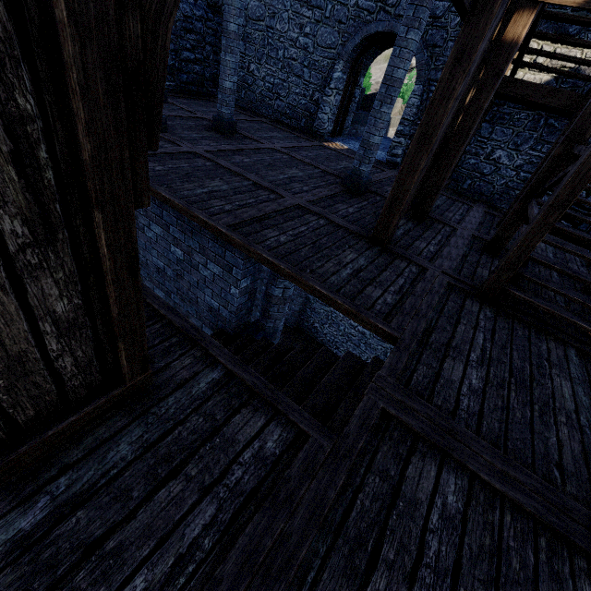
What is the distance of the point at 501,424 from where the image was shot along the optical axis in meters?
2.73

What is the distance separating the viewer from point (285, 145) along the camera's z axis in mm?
9531

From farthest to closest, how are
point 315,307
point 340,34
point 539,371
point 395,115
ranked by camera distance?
point 395,115 > point 315,307 > point 340,34 > point 539,371

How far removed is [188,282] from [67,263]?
4.28 meters

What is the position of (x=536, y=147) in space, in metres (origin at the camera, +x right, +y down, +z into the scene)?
(7.23, -4.44, 8.85)

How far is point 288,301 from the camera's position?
17.5 feet

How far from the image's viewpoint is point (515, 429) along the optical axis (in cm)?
272

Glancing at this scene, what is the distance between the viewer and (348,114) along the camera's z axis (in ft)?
42.5

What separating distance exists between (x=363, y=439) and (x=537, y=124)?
11022 mm

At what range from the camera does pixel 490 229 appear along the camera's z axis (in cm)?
776

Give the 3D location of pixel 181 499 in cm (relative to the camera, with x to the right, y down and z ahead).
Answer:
(-66, 119, 172)

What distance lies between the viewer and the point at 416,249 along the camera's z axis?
18.0ft

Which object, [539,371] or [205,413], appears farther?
[539,371]

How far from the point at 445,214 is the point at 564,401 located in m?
5.75

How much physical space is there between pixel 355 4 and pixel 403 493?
13.8m

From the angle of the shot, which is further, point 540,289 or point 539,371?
point 540,289

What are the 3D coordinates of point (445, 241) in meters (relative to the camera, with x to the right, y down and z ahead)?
(3.15, -1.14, 6.21)

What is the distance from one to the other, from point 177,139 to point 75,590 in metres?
7.97

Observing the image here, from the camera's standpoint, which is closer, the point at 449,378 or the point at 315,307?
the point at 449,378

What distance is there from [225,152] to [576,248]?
7.32 metres

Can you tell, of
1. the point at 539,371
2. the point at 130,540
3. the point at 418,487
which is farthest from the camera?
the point at 539,371

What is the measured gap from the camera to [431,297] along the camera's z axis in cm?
416

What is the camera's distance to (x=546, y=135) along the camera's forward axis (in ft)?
28.3
